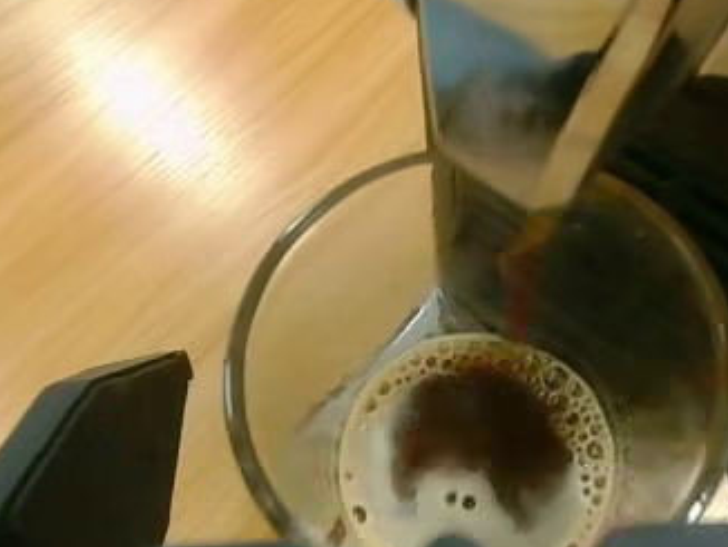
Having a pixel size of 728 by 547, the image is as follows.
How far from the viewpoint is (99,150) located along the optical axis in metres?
0.27

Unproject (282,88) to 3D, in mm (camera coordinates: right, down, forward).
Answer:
(-30, -69, 278)

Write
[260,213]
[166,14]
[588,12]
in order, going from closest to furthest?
[588,12] < [260,213] < [166,14]

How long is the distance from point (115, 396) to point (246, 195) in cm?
16.2

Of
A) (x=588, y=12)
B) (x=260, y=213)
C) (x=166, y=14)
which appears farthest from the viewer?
(x=166, y=14)

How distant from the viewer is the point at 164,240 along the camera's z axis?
0.25 meters

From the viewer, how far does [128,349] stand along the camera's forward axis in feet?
0.73

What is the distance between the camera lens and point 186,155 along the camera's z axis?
26.5 cm

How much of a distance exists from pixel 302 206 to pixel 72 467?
6.69 inches

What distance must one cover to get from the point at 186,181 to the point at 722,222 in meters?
0.20

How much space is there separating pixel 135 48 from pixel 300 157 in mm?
91

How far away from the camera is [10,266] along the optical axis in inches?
9.72

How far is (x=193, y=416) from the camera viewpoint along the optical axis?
20.9 centimetres

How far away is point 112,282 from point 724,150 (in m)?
0.20

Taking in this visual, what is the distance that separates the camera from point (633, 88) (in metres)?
0.06

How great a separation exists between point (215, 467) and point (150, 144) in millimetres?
131

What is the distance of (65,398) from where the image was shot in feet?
0.30

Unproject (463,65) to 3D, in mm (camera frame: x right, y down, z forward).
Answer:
(10, -19, 67)

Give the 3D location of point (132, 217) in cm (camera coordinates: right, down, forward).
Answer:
(-8.1, -1.8, 25.2)

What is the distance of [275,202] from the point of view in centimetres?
24.9

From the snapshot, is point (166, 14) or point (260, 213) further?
point (166, 14)

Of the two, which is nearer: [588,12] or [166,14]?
[588,12]
